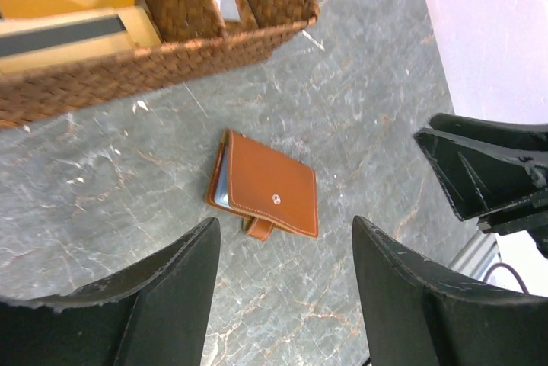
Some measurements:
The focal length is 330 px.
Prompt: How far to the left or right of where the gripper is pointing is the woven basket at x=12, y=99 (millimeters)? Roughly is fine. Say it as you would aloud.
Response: One hundred thirty-seven millimetres left.

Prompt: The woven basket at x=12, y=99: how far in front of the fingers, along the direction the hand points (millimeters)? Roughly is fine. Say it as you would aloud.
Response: Fifty-seven millimetres.

